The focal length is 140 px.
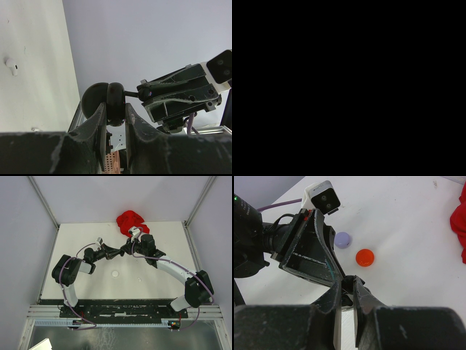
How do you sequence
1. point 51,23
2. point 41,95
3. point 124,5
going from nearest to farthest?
point 41,95, point 51,23, point 124,5

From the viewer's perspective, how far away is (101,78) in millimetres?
783

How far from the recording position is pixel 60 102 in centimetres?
46.8

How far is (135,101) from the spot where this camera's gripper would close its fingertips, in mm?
672

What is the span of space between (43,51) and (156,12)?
0.55 meters

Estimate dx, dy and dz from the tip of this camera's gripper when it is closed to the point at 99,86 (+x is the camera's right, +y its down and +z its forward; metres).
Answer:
(-0.018, -0.019, 0.005)

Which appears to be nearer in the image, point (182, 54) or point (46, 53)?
point (46, 53)

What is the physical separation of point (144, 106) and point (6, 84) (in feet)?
0.77

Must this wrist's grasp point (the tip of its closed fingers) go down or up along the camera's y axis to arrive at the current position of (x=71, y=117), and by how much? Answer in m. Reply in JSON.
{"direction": "down", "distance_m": 0.108}

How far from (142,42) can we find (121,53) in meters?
0.12

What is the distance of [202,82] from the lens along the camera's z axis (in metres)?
0.21

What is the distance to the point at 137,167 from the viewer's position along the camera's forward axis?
7.5cm

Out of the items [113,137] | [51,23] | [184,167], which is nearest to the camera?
[184,167]

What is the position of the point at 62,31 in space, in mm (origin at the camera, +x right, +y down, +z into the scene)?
(-220, -219, 557)

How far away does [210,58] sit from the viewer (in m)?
0.79

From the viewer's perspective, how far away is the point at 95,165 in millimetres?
72

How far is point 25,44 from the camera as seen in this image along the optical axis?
0.30 meters

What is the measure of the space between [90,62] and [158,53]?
1.193 feet

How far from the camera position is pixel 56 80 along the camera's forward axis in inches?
17.92

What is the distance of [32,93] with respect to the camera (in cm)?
30.9

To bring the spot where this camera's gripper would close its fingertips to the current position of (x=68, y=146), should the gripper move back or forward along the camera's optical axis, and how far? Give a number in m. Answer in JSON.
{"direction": "back", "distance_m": 0.109}

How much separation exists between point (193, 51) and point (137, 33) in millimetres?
326

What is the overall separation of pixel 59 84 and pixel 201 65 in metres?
0.42

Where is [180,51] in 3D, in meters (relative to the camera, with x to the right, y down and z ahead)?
(0.333, -0.189, 0.759)

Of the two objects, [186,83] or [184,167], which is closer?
[184,167]

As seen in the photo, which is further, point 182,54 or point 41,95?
point 182,54

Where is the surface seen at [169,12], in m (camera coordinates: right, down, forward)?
(0.248, -0.360, 0.680)
